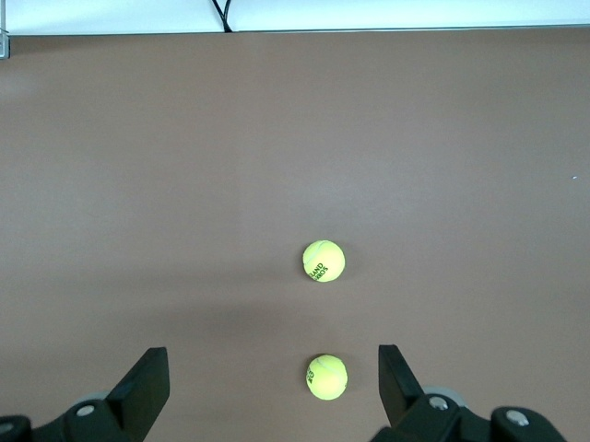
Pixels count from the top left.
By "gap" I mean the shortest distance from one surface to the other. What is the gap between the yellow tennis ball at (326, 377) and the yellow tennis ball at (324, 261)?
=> 123 mm.
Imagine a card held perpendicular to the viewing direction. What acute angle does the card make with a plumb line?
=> 89°.
